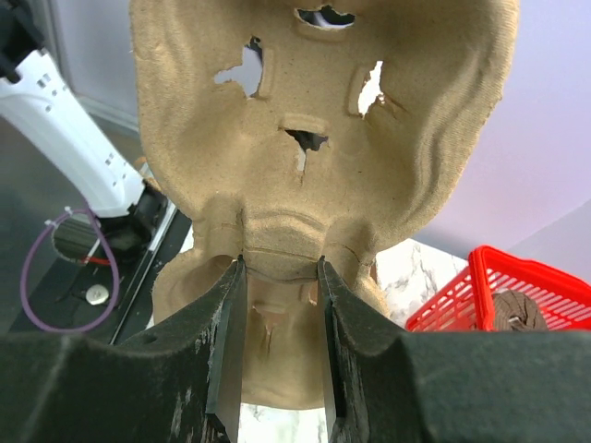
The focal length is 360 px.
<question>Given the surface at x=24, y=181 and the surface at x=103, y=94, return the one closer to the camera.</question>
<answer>The surface at x=24, y=181.</answer>
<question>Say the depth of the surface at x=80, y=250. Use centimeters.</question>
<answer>55.9 centimetres.</answer>
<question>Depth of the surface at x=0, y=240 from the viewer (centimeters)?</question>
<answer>52.7 centimetres.</answer>
